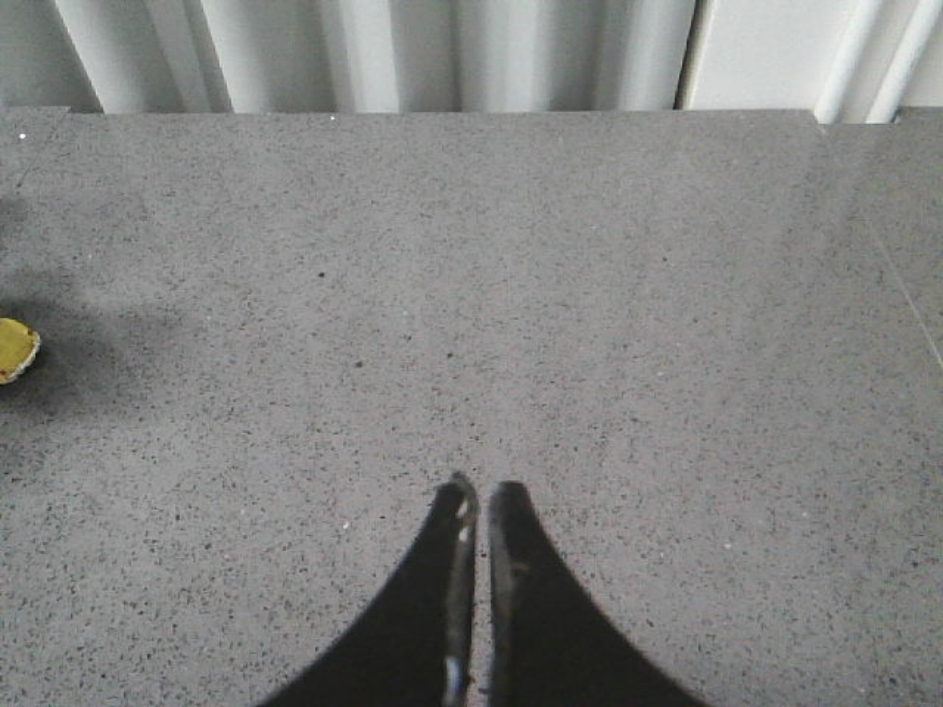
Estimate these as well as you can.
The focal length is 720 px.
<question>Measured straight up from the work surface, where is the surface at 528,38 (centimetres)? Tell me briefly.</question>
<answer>It's 6.0 cm up.</answer>
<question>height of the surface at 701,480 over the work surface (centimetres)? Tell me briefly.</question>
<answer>Its height is 0.0 cm.</answer>
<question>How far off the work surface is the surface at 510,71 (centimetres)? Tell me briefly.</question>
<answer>Its height is 2.7 cm.</answer>
